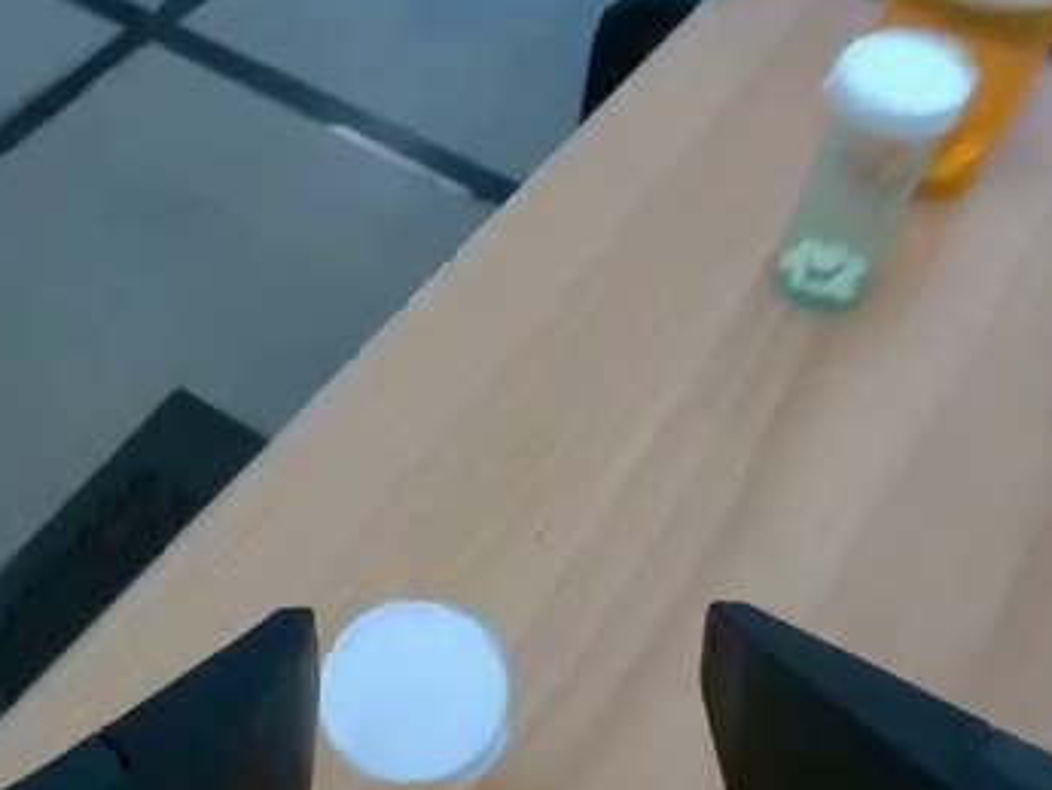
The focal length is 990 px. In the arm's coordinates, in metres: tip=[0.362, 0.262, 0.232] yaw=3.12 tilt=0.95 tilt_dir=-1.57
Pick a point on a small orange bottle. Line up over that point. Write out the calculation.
Small orange bottle: at (419, 721)
Spot straight below the gripper: (501, 740)
Gap right in the picture ≈ -0.011 m
Gap up in the picture ≈ 0.003 m
Picture right, in the arm's axes = (cos(yaw), sin(yaw)) = (cos(3.12), sin(3.12)) = (-1.000, 0.022)
Picture up, in the arm's axes = (-sin(yaw), cos(yaw)) = (-0.022, -1.000)
Move = gap right * picture right + gap up * picture up = -0.011 * (-1.000, 0.022) + 0.003 * (-0.022, -1.000) = (0.011, -0.003) m
Goal = tip + move = (0.362, 0.262) + (0.011, -0.003) = (0.373, 0.259) m
Length of the move = sqrt(0.011^2 + (-0.003)^2) = 0.011 m
Lined up before moving (within 0.02 m)? 0.011 < 0.02, so yes
